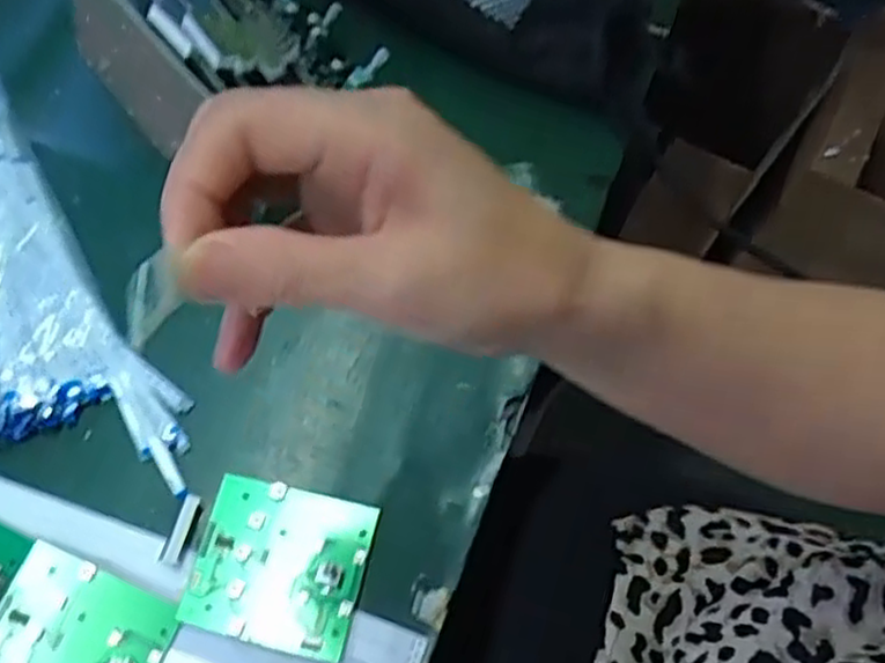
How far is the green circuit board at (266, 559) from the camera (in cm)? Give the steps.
Opposite edges: (197, 545), (362, 588)
Real size ≈ 8.1 cm
Apparent size = √((362 - 197)² + (588 - 545)²) = 171 px
Focal length ≈ 860 px
Distance from the camera = focal length × real size / apparent size = 860 × 8.1 / 171 = 40.7 cm
